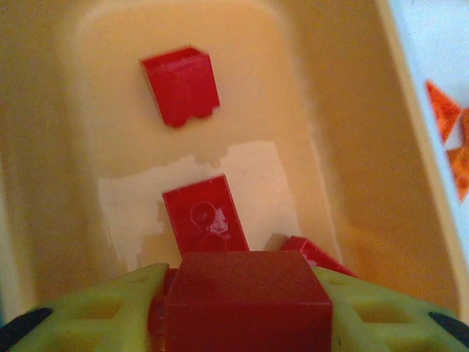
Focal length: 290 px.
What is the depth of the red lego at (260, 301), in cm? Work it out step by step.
Physical span ≈ 3.7 cm
Edges: (165, 301), (330, 301)
Span in the image = 330 - 165 = 165 px
Distance = focal length * physical span / span in the image = 290 * 3.7 / 165 = 6.5 cm
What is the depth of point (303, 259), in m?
0.083
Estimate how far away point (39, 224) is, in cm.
9.9
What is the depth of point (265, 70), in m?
0.178
